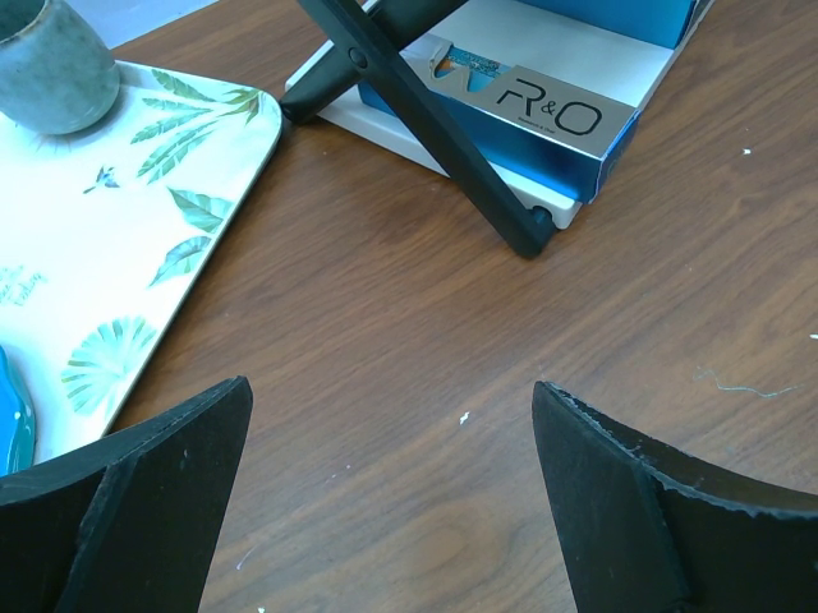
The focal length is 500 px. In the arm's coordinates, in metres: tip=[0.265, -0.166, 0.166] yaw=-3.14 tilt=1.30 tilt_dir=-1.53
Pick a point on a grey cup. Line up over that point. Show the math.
Grey cup: at (58, 69)
Spot straight below the gripper: (434, 470)
Offset right in the picture ≈ -0.270 m
Offset up in the picture ≈ 0.279 m
Picture right, in the arm's axes = (cos(yaw), sin(yaw)) = (cos(-3.14), sin(-3.14)) = (-1.000, -0.002)
Picture up, in the arm's axes = (-sin(yaw), cos(yaw)) = (0.002, -1.000)
Move = offset right × picture right + offset up × picture up = -0.270 × (-1.000, -0.002) + 0.279 × (0.002, -1.000) = (0.271, -0.278) m
New position = tip + move = (0.265, -0.166) + (0.271, -0.278) = (0.536, -0.444) m
Distance to move = √(0.271² + (-0.278)²) = 0.388 m
Lined up already (within 0.02 m)? 0.388 ≥ 0.02, so no
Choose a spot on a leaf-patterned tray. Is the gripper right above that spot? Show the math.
Leaf-patterned tray: at (118, 210)
Spot straight below the gripper: (434, 470)
Offset right in the picture ≈ -0.241 m
Offset up in the picture ≈ 0.194 m
Picture right, in the arm's axes = (cos(yaw), sin(yaw)) = (cos(-3.14), sin(-3.14)) = (-1.000, -0.002)
Picture up, in the arm's axes = (-sin(yaw), cos(yaw)) = (0.002, -1.000)
Move = offset right × picture right + offset up × picture up = -0.241 × (-1.000, -0.002) + 0.194 × (0.002, -1.000) = (0.241, -0.194) m
New position = tip + move = (0.265, -0.166) + (0.241, -0.194) = (0.506, -0.360) m
Distance to move = √(0.241² + (-0.194)²) = 0.309 m
Lined up (within 0.02 m)? 0.309 ≥ 0.02, so no
